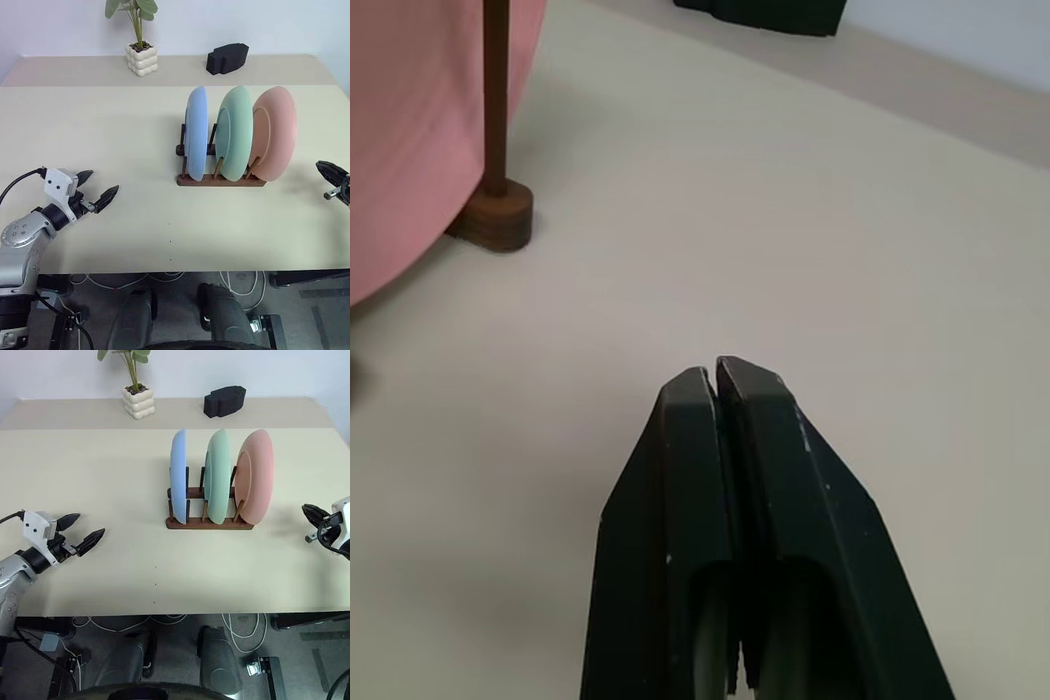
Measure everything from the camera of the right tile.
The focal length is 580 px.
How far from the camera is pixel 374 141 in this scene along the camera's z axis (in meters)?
0.179

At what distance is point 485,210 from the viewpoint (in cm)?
20.0

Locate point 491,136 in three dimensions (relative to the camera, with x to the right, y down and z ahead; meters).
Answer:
(-0.071, -0.073, 0.191)

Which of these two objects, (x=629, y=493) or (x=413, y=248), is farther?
(x=413, y=248)

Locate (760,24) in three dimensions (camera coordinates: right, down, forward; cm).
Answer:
(4.8, -25.9, 46.0)

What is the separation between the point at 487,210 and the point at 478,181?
0.048 ft

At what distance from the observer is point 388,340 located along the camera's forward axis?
0.552 feet

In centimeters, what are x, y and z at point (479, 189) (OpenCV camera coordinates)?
(-8.1, -5.9, 20.6)

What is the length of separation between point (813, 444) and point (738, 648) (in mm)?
25

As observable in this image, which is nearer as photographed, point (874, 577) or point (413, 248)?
point (874, 577)

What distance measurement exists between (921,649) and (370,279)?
0.179 metres

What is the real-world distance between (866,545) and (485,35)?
178mm

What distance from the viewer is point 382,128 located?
0.593 feet

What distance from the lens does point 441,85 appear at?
0.631ft

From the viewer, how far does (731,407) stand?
7.9cm

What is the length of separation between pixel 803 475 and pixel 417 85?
191 mm

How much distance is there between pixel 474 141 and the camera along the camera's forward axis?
0.676ft

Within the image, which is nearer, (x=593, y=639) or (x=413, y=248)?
(x=593, y=639)

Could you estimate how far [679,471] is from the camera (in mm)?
66

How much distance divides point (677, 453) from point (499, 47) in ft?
0.520

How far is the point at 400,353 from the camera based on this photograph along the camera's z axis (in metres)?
0.166
